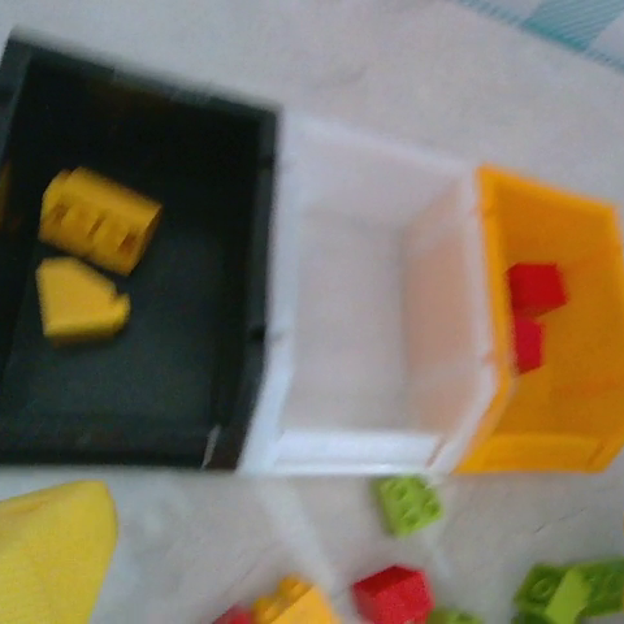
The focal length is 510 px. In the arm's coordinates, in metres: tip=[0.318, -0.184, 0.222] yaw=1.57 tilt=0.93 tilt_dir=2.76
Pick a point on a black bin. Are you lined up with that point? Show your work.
Black bin: pixel (152, 371)
Where the gripper would land if lowered straight down: (195, 516)
Error right in the picture ≈ -0.030 m
Error up in the picture ≈ 0.072 m
Picture right, in the arm's axes = (cos(yaw), sin(yaw)) = (cos(1.57), sin(1.57)) = (0.001, 1.000)
Picture up, in the arm's axes = (-sin(yaw), cos(yaw)) = (-1.000, 0.001)
Move = error right × picture right + error up × picture up = -0.030 × (0.001, 1.000) + 0.072 × (-1.000, 0.001) = (-0.072, -0.030) m
Goal = tip + move = (0.318, -0.184) + (-0.072, -0.030) = (0.246, -0.214) m
Length of the move = √((-0.072)² + (-0.030)²) = 0.078 m
Lined up (within 0.02 m)? 0.078 ≥ 0.02, so no
